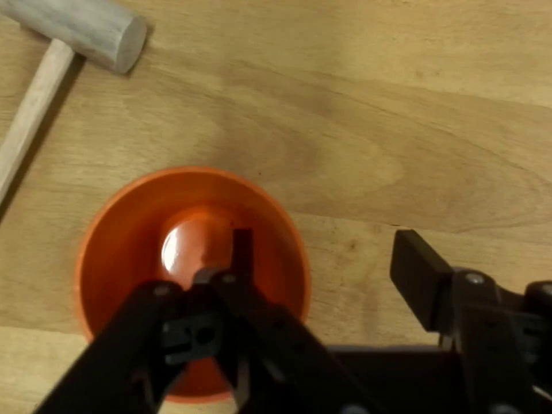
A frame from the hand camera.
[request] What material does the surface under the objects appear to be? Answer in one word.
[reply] Wood
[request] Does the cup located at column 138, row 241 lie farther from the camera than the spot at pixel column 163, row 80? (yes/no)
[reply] no
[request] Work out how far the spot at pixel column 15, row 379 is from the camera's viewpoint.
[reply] 207 mm
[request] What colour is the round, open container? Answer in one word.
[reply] Orange
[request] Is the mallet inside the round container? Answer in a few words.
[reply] No, it's outside it.
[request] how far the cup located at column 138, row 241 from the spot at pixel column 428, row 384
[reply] 134 mm
